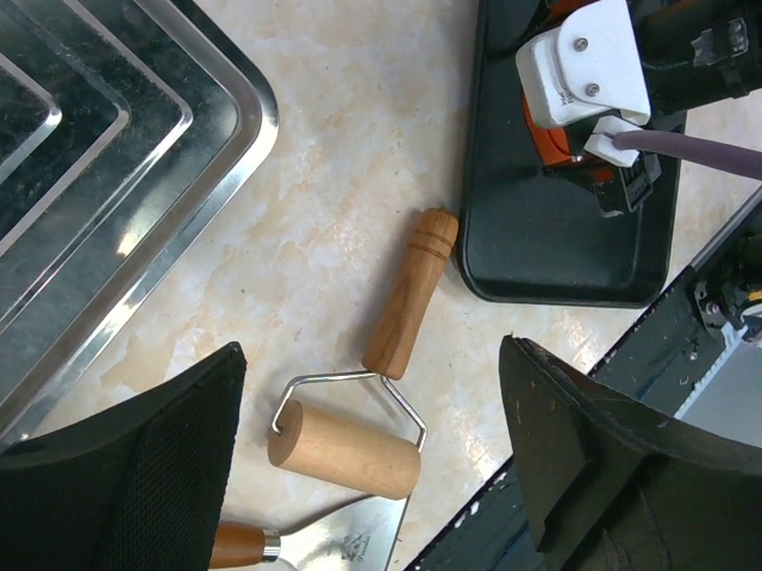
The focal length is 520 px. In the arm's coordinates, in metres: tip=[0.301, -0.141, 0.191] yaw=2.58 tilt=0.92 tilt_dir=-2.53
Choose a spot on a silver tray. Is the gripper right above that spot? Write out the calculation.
Silver tray: pixel (72, 115)
Where the gripper would land: (243, 306)
Error right in the picture ≈ -0.086 m
Error up in the picture ≈ 0.099 m
Picture right, in the arm's axes = (cos(yaw), sin(yaw)) = (cos(2.58), sin(2.58)) = (-0.846, 0.533)
Picture up, in the arm's axes = (-sin(yaw), cos(yaw)) = (-0.533, -0.846)
Move = error right × picture right + error up × picture up = -0.086 × (-0.846, 0.533) + 0.099 × (-0.533, -0.846) = (0.020, -0.130) m
Target = tip + move = (0.301, -0.141) + (0.020, -0.130) = (0.321, -0.271) m
Distance to move = √(0.020² + (-0.130)²) = 0.132 m
Lined up (within 0.02 m)? 0.132 ≥ 0.02, so no
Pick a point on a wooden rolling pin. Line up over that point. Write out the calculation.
Wooden rolling pin: pixel (328, 446)
Where the gripper would land: (243, 306)
Error right in the picture ≈ 0.042 m
Error up in the picture ≈ -0.081 m
Picture right, in the arm's axes = (cos(yaw), sin(yaw)) = (cos(2.58), sin(2.58)) = (-0.846, 0.533)
Picture up, in the arm's axes = (-sin(yaw), cos(yaw)) = (-0.533, -0.846)
Move = error right × picture right + error up × picture up = 0.042 × (-0.846, 0.533) + (-0.081) × (-0.533, -0.846) = (0.008, 0.091) m
Target = tip + move = (0.301, -0.141) + (0.008, 0.091) = (0.309, -0.050) m
Distance to move = √(0.008² + 0.091²) = 0.091 m
Already lined up (within 0.02 m)? 0.091 ≥ 0.02, so no
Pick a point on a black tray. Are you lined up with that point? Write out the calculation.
Black tray: pixel (544, 252)
Where the gripper would land: (243, 306)
Error right in the picture ≈ 0.248 m
Error up in the picture ≈ 0.036 m
Picture right, in the arm's axes = (cos(yaw), sin(yaw)) = (cos(2.58), sin(2.58)) = (-0.846, 0.533)
Picture up, in the arm's axes = (-sin(yaw), cos(yaw)) = (-0.533, -0.846)
Move = error right × picture right + error up × picture up = 0.248 × (-0.846, 0.533) + 0.036 × (-0.533, -0.846) = (-0.229, 0.102) m
Target = tip + move = (0.301, -0.141) + (-0.229, 0.102) = (0.072, -0.039) m
Distance to move = √((-0.229)² + 0.102²) = 0.251 m
Lined up (within 0.02 m)? 0.251 ≥ 0.02, so no
